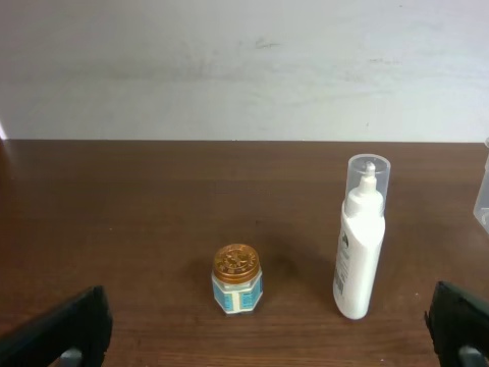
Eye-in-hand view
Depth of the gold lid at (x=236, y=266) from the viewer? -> 27.3 centimeters
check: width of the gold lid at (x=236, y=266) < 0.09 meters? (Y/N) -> Y
